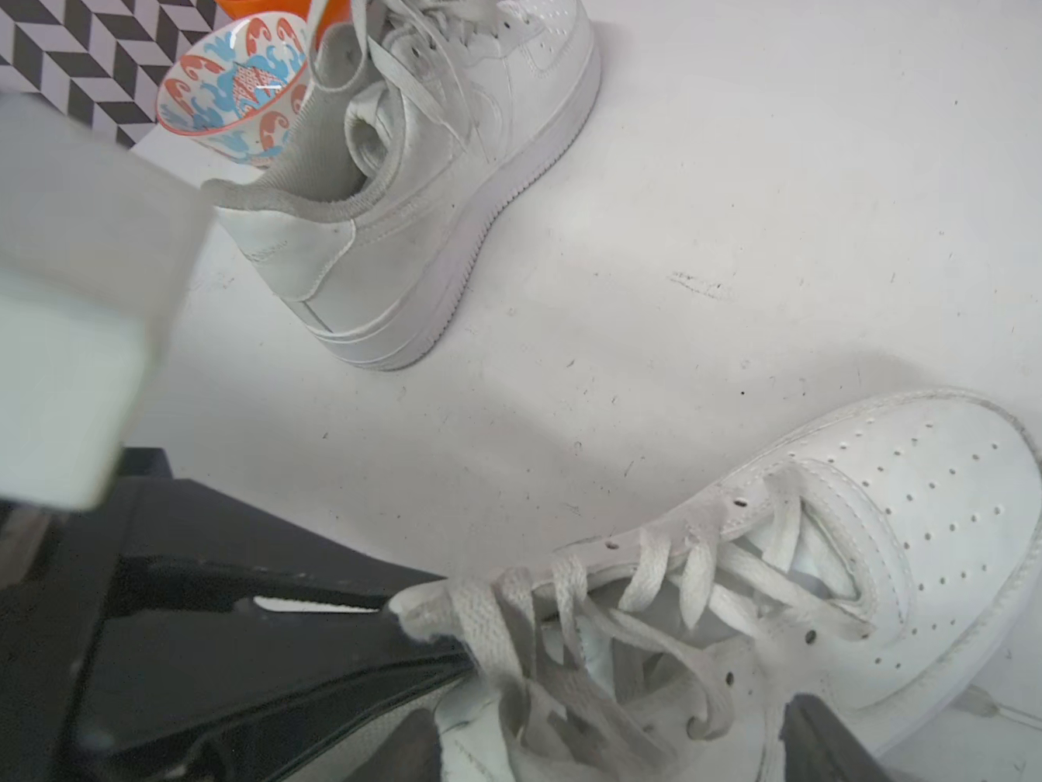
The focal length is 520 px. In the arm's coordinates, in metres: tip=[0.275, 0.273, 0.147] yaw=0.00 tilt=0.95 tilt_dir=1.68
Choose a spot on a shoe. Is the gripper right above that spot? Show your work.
Shoe: at (445, 107)
Where the gripper would land: (632, 725)
Gap right in the image ≈ -0.074 m
Gap up in the image ≈ 0.245 m
Image right, in the arm's axes = (cos(yaw), sin(yaw)) = (cos(0.00), sin(0.00)) = (1.000, 0.000)
Image up, in the arm's axes = (-sin(yaw), cos(yaw)) = (0.000, 1.000)
Move = gap right * image right + gap up * image up = -0.074 * (1.000, 0.000) + 0.245 * (0.000, 1.000) = (-0.074, 0.245) m
Target = tip + move = (0.275, 0.273) + (-0.074, 0.245) = (0.201, 0.518) m
Length of the move = sqrt((-0.074)^2 + 0.245^2) = 0.256 m
Lined up (within 0.02 m)? 0.256 >= 0.02, so no
